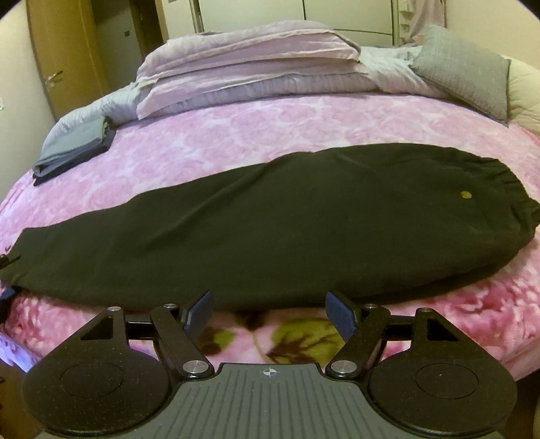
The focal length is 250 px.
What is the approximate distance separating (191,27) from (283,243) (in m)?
2.259

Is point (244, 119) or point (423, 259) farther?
point (244, 119)

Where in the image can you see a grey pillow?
(462,71)

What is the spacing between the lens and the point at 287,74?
2.152 feet

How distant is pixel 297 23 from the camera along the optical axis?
59.2 centimetres

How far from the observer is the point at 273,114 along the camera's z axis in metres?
0.603

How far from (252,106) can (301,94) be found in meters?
0.171

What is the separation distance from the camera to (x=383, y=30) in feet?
4.881

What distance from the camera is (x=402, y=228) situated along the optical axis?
21.9 cm

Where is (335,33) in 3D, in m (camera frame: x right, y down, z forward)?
(0.201, -0.598, 0.562)

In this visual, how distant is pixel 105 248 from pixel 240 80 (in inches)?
25.20

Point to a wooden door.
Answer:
(57, 60)

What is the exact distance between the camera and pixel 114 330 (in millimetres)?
67

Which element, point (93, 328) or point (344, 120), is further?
point (344, 120)

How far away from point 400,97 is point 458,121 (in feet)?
0.723

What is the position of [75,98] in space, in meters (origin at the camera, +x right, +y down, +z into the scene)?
(-1.655, -1.155, 1.451)

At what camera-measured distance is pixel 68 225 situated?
32.8 centimetres

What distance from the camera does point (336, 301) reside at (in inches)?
4.33

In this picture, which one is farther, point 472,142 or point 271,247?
point 472,142

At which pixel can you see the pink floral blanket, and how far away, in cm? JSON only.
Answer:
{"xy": [303, 118], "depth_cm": 56.6}
